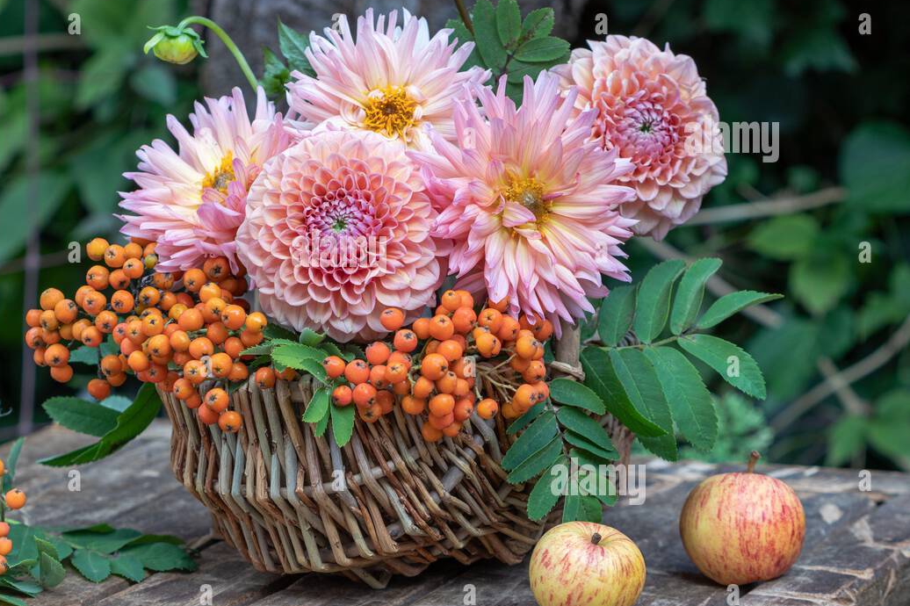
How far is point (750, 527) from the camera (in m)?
1.66
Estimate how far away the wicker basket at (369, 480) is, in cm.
163.1
